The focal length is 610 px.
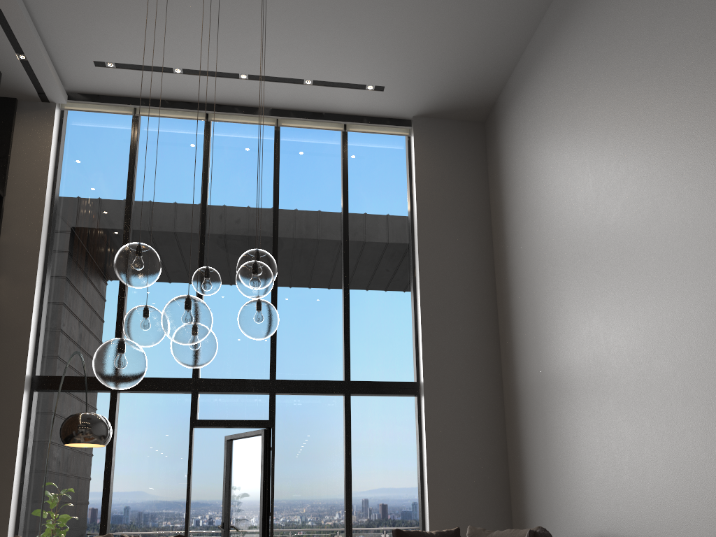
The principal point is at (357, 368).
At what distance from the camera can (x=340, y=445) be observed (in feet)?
23.0

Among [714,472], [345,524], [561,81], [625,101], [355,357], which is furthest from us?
[355,357]

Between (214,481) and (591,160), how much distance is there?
815 inches

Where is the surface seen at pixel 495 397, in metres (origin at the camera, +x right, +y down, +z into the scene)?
(1.60, 0.34, 7.12)

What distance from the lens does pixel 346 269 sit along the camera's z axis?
24.3ft

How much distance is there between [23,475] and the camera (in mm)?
6345

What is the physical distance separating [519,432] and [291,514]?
266 cm

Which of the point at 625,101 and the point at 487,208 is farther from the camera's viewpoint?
the point at 487,208

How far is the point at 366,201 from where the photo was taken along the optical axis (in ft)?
25.5

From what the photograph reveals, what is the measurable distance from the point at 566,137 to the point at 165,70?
449cm

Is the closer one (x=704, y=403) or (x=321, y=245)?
(x=704, y=403)

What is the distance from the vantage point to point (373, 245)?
7634mm

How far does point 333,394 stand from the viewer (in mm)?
7031

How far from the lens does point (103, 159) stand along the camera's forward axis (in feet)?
24.2

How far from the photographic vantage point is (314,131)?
7876 millimetres

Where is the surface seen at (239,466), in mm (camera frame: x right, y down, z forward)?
(-1398, 1163, 7219)

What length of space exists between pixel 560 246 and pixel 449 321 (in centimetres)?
177

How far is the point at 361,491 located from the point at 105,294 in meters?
3.68

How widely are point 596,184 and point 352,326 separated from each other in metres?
3.18

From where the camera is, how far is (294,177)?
769 centimetres

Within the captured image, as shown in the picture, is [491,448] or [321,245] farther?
[321,245]

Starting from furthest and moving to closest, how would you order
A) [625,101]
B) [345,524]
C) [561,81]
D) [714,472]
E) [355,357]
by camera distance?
1. [355,357]
2. [345,524]
3. [561,81]
4. [625,101]
5. [714,472]

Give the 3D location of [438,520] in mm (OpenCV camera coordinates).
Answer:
(876, 1668, 6697)
